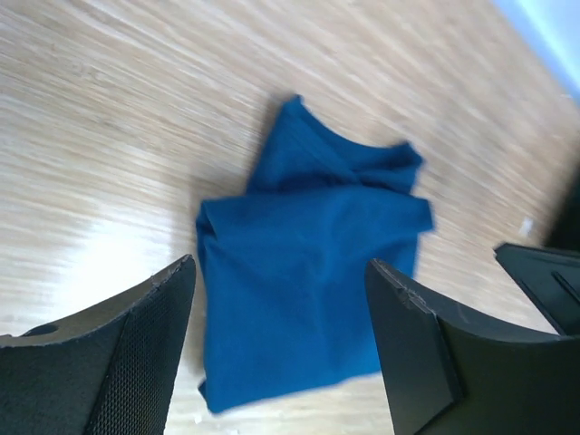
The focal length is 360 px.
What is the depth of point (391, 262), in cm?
33.3
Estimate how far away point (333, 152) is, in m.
0.294
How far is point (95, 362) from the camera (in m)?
0.069
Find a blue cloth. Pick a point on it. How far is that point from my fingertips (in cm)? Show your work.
Where the fingertips would meet: at (282, 263), depth ≈ 14.9 cm
Blue cloth: at (327, 206), depth ≈ 27.4 cm
Forward = object depth - fingertip depth = 27.4 - 14.9 = 12.5 cm
Right of the fingertips ≈ 3.1 cm
Down from the fingertips ≈ -2.8 cm
Straight-line distance = sqrt(forward^2 + right^2 + down^2) = sqrt(12.5^2 + 3.1^2 + (-2.8)^2) = 13.2 cm
